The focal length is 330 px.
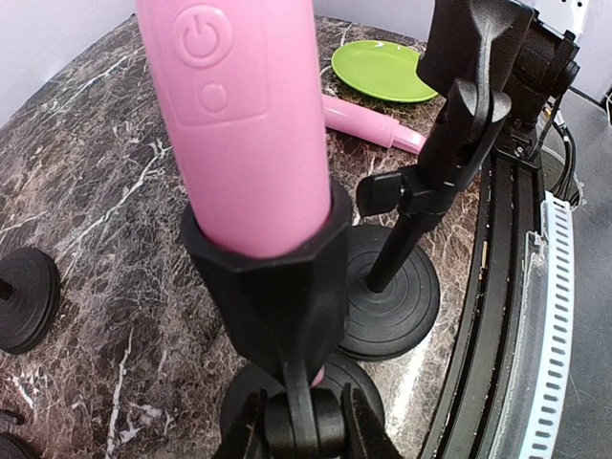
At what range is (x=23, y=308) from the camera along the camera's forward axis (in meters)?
0.219

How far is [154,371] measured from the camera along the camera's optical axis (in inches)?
8.67

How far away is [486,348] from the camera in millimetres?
228

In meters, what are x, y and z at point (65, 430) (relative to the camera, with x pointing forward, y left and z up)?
(0.187, 0.191, -0.164)

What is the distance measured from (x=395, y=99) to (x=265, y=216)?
0.347 metres

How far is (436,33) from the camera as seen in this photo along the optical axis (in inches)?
3.95

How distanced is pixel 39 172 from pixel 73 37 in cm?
36.3

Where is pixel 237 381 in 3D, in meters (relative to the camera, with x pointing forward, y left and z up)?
(0.206, 0.041, -0.102)

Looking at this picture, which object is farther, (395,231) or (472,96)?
(395,231)

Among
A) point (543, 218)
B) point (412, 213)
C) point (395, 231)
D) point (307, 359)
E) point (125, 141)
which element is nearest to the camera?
point (307, 359)

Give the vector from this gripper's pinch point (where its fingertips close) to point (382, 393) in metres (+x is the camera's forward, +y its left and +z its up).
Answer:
(0.122, -0.059, -0.064)

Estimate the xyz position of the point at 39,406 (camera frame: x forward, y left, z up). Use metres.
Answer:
(0.194, 0.224, -0.153)

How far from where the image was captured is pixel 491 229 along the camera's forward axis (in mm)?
286

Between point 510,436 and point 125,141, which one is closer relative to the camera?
point 510,436

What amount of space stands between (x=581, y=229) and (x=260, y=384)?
375mm

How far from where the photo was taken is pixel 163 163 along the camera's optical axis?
0.323m

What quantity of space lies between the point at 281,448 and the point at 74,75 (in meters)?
0.624

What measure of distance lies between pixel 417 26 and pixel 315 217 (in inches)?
24.41

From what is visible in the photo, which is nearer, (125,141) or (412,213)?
(412,213)

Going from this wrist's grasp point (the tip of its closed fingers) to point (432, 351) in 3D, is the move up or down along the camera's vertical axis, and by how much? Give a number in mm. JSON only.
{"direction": "down", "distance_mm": 39}

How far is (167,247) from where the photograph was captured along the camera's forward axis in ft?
0.897

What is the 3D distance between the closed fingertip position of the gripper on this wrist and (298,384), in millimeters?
28

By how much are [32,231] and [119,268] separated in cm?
13.9

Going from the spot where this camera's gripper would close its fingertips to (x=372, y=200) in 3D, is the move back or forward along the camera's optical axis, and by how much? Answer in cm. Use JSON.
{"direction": "forward", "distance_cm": 3.0}

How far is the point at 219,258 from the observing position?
6.5 centimetres

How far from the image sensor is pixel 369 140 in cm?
32.4

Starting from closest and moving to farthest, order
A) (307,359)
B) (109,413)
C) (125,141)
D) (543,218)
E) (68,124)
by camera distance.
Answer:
(307,359), (109,413), (543,218), (125,141), (68,124)
